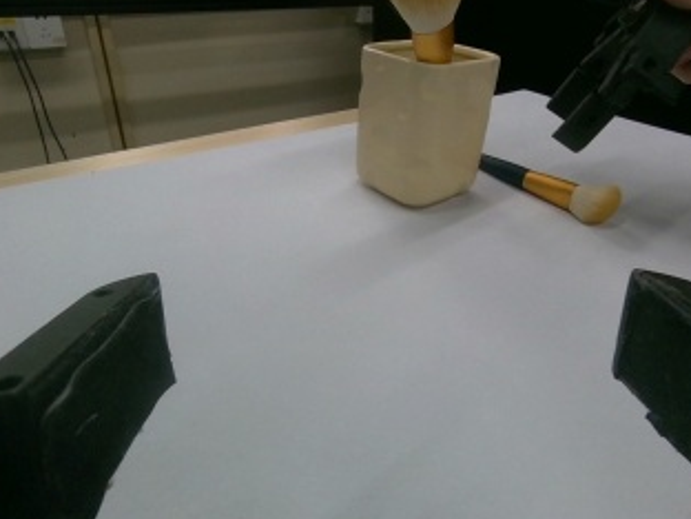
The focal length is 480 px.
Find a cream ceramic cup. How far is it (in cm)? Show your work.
Position in the image: (424, 98)
Opposite edges: (418, 205), (430, 65)
Apparent size = √((430 − 418)² + (205 − 65)²) = 141 px
True size ≈ 10.0 cm
Distance from the camera = focal length × true size / apparent size = 480 × 10.0 / 141 = 34.0 cm
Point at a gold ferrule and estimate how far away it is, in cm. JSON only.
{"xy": [432, 43], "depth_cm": 30.4}
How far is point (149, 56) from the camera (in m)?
1.410
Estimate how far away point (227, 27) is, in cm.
151.6
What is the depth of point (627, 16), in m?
0.356
